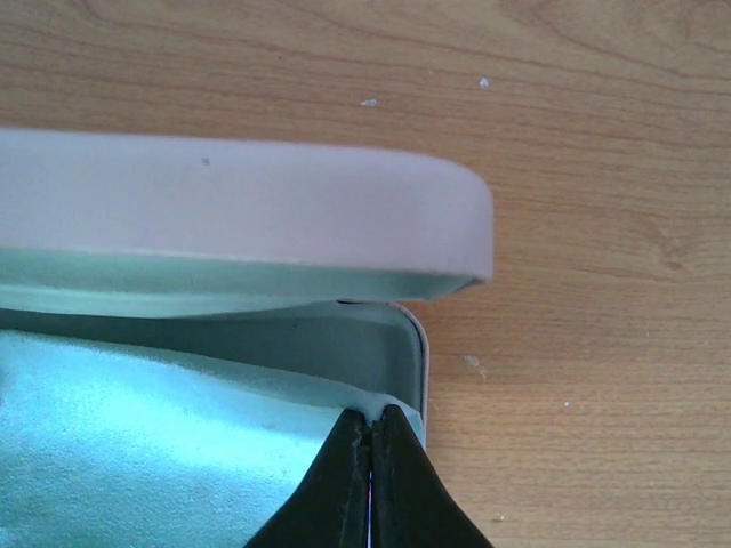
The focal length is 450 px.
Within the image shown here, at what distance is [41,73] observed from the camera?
0.439 feet

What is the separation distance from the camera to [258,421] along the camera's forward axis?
124 millimetres

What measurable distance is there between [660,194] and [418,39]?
89 millimetres

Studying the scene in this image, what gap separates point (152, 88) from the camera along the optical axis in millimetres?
134

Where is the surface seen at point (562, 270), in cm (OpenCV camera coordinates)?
(6.0, -0.1, 13.6)

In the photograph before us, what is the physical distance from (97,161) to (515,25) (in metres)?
0.131

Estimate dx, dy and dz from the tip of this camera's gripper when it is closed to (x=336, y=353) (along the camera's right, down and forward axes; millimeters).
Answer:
(-10, -10, 31)

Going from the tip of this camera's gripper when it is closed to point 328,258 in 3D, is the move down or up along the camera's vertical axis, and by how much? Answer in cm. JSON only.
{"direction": "up", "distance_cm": 3.4}

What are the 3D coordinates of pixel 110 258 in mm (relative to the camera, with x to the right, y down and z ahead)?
(-32, -2, 56)

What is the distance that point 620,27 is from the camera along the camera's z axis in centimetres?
13.8

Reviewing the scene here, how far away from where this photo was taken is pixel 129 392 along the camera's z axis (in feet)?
0.402

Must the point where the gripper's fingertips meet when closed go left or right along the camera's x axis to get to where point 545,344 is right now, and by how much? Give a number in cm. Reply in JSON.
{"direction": "right", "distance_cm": 5.3}

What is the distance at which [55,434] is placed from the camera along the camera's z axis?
0.399 ft

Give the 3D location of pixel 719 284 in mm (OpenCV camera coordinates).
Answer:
(109, 4, 136)

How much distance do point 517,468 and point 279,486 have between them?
71mm

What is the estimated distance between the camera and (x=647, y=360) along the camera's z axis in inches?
5.33

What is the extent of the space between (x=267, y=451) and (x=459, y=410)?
5.7 cm

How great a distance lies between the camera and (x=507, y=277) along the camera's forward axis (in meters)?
0.135

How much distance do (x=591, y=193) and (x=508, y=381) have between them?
6.3 centimetres

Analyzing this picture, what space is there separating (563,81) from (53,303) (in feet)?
0.521

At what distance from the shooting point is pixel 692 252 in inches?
5.38

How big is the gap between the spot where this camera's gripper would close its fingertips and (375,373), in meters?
0.031
